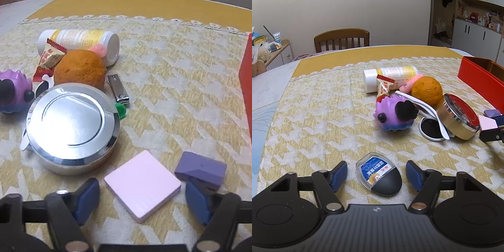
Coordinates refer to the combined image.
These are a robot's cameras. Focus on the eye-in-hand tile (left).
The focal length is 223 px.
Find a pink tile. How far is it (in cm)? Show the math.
Location: (142, 184)
Endpoints: (121, 201), (163, 165)
Span in the image = √((163 − 121)² + (201 − 165)²) = 55 px
Real span ≈ 4.2 cm
Depth = focal length × real span / span in the image = 223 × 4.2 / 55 = 17.0 cm
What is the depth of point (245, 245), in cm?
5.4
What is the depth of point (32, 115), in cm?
16.1
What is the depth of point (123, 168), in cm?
16.7
